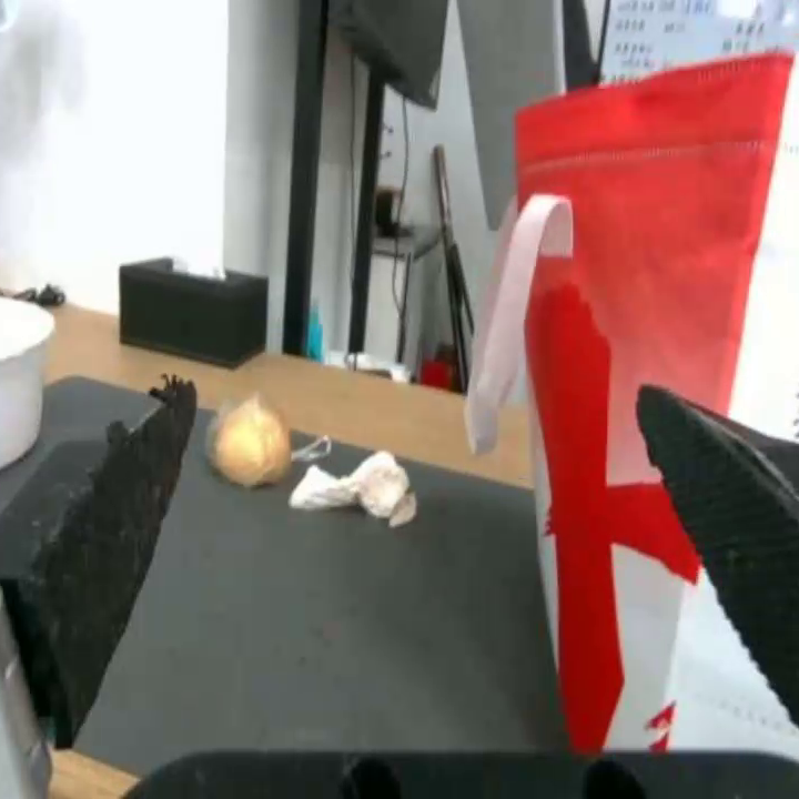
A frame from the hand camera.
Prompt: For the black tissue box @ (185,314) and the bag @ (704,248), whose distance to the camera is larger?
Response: The black tissue box

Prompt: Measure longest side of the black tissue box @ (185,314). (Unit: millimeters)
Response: 227 mm

